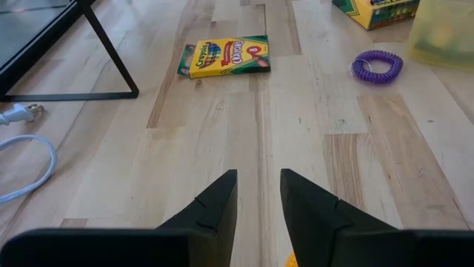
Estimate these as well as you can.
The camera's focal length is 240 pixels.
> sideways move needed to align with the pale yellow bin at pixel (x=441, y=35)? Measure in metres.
Best guess: 0.185 m right.
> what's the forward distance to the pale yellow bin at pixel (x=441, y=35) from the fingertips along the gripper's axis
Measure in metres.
About 0.152 m.
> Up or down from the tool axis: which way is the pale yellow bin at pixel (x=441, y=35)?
Shift up.
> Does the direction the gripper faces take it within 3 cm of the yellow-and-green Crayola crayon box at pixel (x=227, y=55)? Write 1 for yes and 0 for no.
0
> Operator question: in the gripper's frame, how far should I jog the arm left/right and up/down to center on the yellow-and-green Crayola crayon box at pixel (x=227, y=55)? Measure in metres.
Shift 0.025 m left and 0.047 m up.
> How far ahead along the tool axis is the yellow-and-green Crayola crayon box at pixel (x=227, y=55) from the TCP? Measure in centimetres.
22.0 cm along the approach axis.
